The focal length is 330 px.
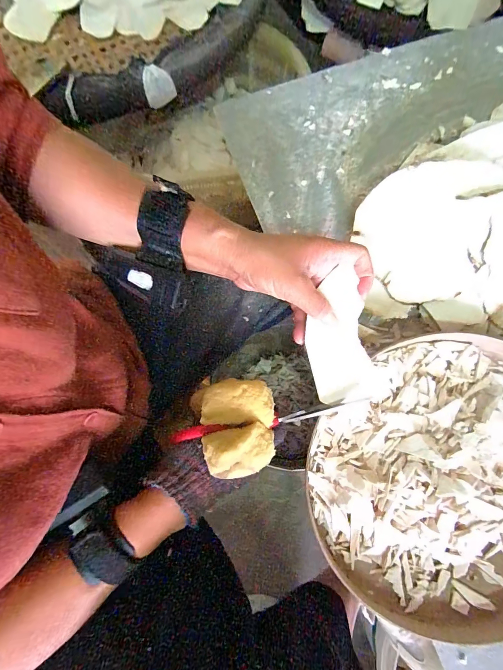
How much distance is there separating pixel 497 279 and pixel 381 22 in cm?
85.4

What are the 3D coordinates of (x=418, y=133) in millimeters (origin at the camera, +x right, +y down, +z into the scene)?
(227, -251, 463)

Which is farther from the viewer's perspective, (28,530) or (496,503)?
(496,503)

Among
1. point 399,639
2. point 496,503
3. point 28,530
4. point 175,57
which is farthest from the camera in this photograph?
point 175,57

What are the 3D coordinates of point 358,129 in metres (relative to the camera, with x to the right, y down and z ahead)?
(0.149, -0.255, 0.474)

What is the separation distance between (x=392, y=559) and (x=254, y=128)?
1.815ft

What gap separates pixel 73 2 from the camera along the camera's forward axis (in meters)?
0.903

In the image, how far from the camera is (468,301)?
0.343 metres

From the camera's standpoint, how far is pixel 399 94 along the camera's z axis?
488 millimetres

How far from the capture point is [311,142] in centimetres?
47.8

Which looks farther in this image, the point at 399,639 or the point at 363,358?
the point at 399,639

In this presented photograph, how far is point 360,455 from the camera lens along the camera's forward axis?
0.326m

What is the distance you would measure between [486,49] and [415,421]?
52.8 cm

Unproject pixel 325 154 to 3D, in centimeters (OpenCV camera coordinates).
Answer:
(10.4, -21.9, 46.8)

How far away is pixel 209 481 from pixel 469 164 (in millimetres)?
420

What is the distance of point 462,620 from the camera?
257 millimetres

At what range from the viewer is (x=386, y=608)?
0.902 ft

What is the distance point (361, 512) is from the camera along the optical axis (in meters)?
0.297

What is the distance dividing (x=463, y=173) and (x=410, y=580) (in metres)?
0.439

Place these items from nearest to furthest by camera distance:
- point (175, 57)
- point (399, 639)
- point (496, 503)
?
point (496, 503)
point (399, 639)
point (175, 57)

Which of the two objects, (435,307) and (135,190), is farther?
(435,307)

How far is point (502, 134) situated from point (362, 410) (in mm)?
334

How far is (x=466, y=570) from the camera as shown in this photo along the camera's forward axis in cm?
27.9
